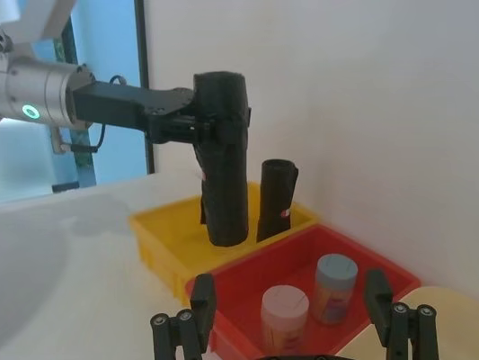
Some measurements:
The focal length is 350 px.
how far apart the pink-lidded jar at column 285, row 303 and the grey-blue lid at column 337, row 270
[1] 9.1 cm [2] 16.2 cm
1
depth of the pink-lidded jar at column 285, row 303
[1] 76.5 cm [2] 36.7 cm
2
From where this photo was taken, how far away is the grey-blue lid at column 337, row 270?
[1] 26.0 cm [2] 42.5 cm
2
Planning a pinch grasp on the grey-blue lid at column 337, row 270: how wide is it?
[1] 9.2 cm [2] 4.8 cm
2
